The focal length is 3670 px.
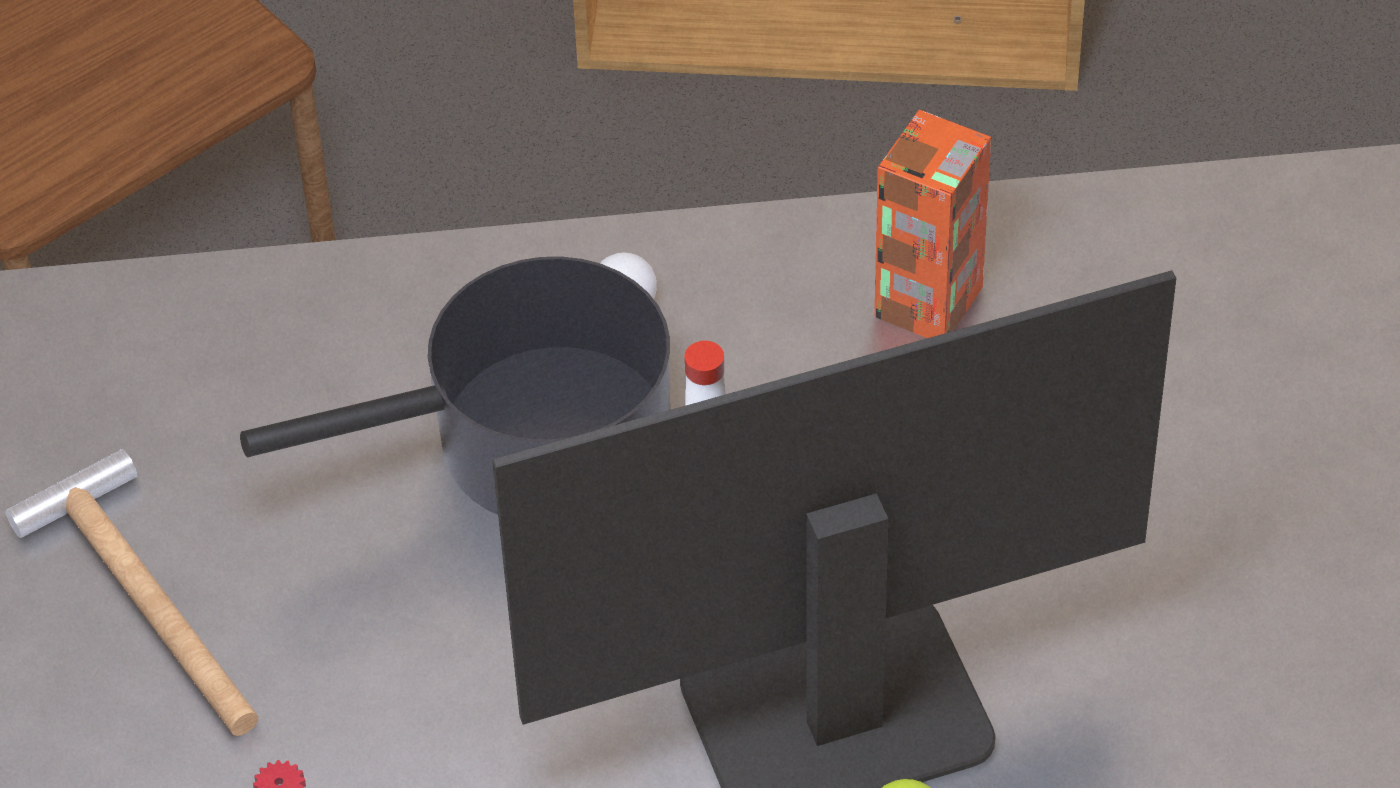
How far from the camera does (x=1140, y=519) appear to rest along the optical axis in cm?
285.3

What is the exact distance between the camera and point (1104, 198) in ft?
10.72

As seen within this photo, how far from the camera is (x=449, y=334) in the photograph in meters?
3.08

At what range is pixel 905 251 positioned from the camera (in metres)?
3.10

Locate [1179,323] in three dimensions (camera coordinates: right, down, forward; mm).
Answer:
(414, -61, 3174)

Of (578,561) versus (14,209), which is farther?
(14,209)

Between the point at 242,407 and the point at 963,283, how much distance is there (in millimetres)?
626

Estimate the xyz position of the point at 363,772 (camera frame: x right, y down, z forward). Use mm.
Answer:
(-265, 299, 2898)

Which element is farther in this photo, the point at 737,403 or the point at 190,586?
the point at 190,586

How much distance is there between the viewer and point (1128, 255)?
3225 millimetres

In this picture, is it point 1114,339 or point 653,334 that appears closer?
point 1114,339

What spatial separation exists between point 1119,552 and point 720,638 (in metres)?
0.41

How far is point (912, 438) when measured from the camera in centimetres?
267.6

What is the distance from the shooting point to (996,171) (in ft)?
14.97

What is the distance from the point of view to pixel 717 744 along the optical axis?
289.5 cm

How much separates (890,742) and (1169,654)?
244 mm

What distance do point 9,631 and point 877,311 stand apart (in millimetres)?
785
